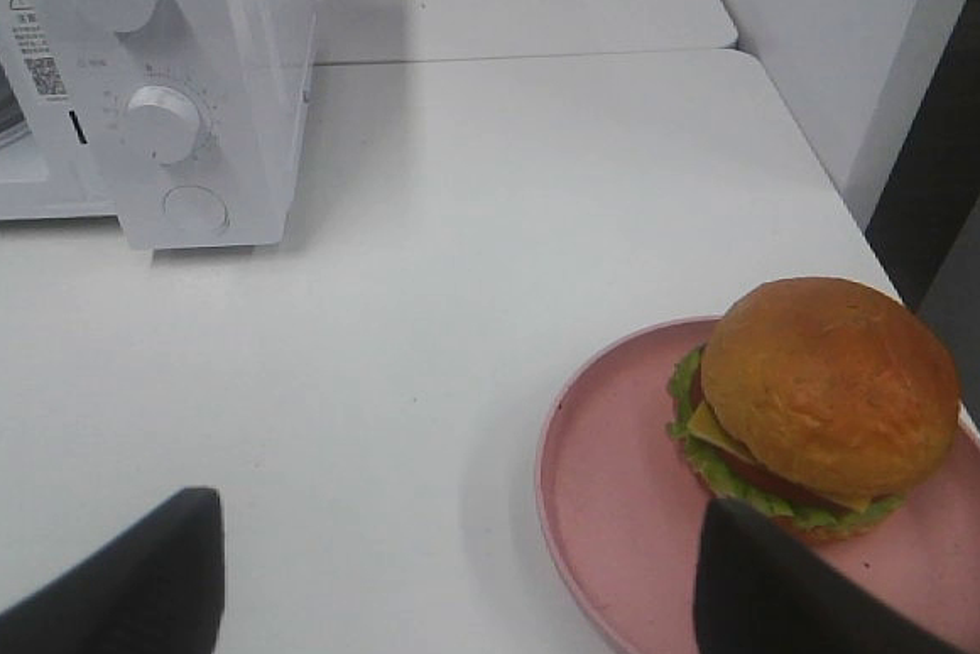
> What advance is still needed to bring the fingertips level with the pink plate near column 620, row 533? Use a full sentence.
Looking down the gripper's axis, the fingertips are behind the pink plate near column 620, row 533 by 23.0 cm.
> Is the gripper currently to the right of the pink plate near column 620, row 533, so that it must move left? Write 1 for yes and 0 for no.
0
